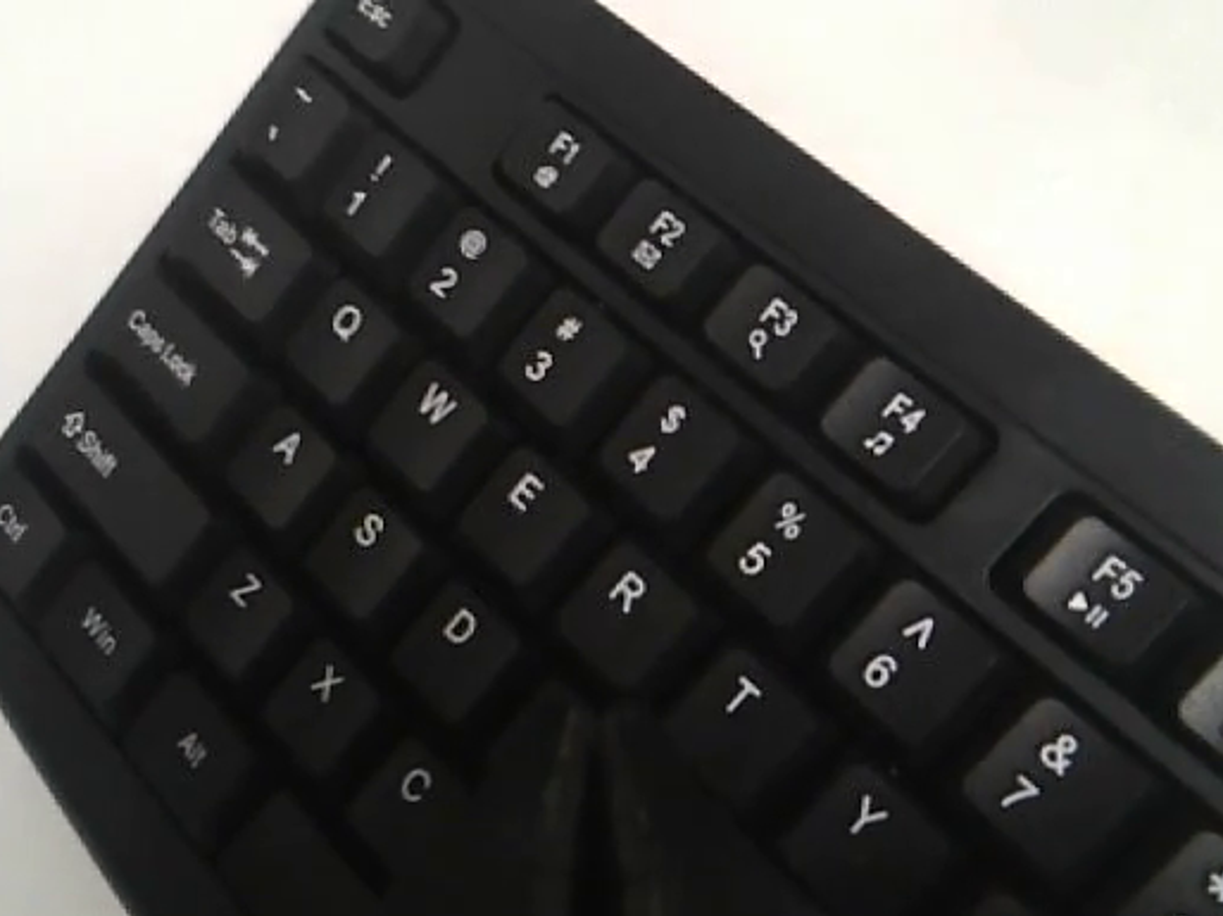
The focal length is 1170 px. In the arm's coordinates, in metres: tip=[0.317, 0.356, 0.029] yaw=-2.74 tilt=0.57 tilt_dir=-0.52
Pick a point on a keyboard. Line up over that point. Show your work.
Keyboard: pixel (507, 386)
Where the gripper would land: (655, 819)
Offset right in the picture ≈ -0.022 m
Offset up in the picture ≈ 0.055 m
Picture right, in the arm's axes = (cos(yaw), sin(yaw)) = (cos(-2.74), sin(-2.74)) = (-0.920, -0.391)
Picture up, in the arm's axes = (-sin(yaw), cos(yaw)) = (0.391, -0.920)
Move = offset right × picture right + offset up × picture up = -0.022 × (-0.920, -0.391) + 0.055 × (0.391, -0.920) = (0.042, -0.042) m
Goal = tip + move = (0.317, 0.356) + (0.042, -0.042) = (0.359, 0.314) m
Length of the move = √(0.042² + (-0.042)²) = 0.059 m
Lined up already (within 0.02 m)? 0.059 ≥ 0.02, so no
